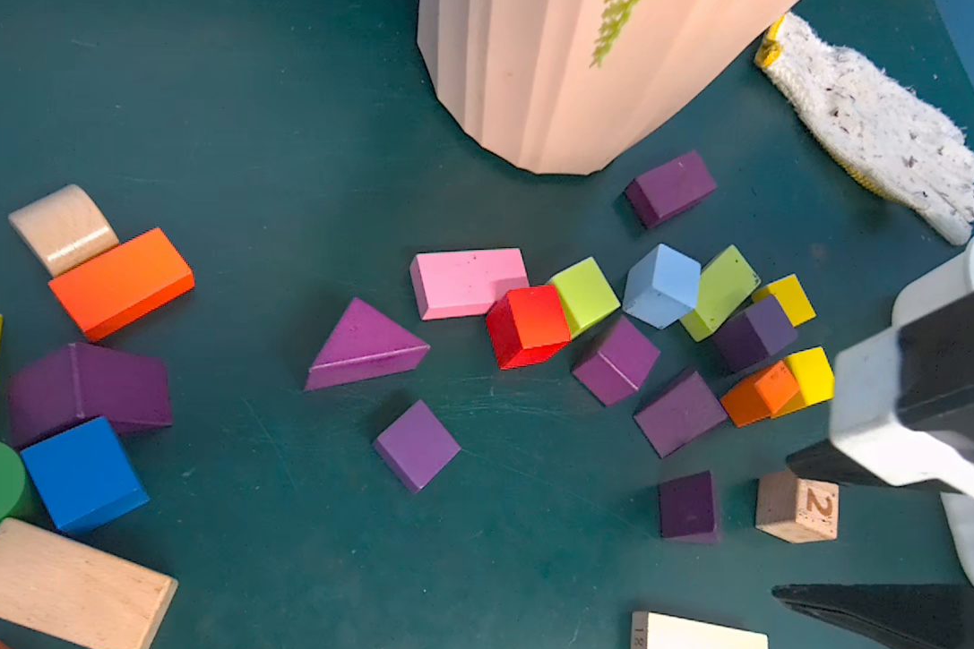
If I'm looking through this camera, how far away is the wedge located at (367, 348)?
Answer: 0.268 meters
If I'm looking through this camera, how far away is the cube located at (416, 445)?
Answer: 0.278 meters
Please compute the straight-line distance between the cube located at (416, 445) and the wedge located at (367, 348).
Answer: 0.047 meters
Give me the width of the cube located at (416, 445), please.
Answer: 0.030 meters
